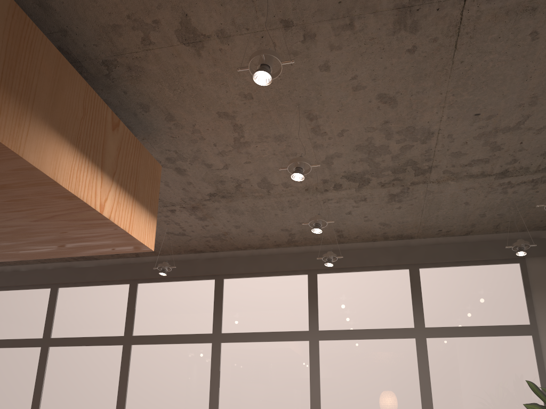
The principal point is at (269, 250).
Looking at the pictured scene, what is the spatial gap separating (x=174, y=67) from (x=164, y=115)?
0.44 metres

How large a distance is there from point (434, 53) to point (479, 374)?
306 centimetres

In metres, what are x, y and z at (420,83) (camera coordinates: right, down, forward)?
(0.82, -0.90, 2.54)

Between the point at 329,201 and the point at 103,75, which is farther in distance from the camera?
the point at 329,201

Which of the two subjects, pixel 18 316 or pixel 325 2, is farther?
pixel 18 316

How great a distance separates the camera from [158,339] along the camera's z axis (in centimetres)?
505

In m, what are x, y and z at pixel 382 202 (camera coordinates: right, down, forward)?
(0.95, -0.41, 3.97)

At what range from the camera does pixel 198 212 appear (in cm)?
420

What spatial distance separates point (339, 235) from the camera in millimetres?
4711

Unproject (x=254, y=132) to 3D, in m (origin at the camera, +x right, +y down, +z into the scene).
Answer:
(-0.09, -0.75, 2.99)

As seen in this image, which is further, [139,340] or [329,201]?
[139,340]

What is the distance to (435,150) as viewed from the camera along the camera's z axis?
10.4 ft

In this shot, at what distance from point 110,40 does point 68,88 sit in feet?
1.17

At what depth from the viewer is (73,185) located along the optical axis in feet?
6.85

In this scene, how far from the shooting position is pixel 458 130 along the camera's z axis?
2957mm

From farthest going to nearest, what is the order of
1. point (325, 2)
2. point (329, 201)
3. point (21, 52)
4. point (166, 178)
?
point (329, 201) → point (166, 178) → point (325, 2) → point (21, 52)

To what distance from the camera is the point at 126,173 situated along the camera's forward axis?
2549 millimetres

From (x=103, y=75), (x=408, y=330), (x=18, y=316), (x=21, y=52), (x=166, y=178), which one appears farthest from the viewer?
(x=18, y=316)

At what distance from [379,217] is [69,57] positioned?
9.34 ft

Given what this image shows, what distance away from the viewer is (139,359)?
16.5 feet

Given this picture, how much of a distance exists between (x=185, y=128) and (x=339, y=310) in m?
2.56

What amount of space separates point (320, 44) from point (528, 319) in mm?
3371

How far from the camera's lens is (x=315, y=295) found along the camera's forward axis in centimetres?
483
